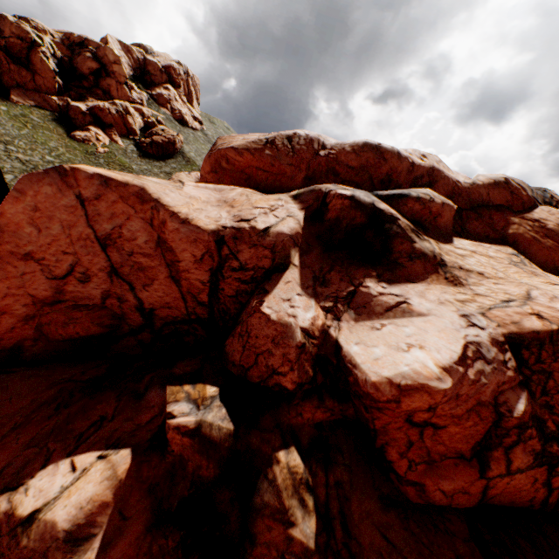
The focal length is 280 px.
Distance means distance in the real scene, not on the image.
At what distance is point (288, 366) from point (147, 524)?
8.19 m

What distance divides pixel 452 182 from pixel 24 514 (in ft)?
106

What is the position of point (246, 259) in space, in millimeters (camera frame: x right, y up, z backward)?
(-1967, 1180, -16781)

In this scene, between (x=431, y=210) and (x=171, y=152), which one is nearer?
(x=431, y=210)

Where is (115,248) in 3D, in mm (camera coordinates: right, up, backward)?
(-9943, 1882, -16969)

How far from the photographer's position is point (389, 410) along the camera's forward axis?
11125 mm

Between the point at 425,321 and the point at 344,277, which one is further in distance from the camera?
the point at 344,277

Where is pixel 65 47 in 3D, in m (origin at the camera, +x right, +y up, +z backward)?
(-42.55, 46.02, -55.47)

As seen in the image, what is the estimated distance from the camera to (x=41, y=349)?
1672cm

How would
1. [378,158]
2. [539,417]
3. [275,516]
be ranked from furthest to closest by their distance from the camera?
[378,158] > [539,417] > [275,516]

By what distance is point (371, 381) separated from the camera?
11.4 metres

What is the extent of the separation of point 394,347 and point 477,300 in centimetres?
625

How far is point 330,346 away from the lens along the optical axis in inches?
552

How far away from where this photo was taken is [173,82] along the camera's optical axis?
73.2 metres

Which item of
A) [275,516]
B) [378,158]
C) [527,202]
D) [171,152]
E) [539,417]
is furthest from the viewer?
[171,152]

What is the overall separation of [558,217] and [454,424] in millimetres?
23760

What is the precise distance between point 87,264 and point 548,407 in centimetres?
2410

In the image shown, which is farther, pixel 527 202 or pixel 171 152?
pixel 171 152

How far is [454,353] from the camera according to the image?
11914mm

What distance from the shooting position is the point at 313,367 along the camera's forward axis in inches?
530

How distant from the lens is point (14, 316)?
16.0 meters

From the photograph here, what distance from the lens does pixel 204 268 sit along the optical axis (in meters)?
16.8

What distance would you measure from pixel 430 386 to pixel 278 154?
2061 centimetres
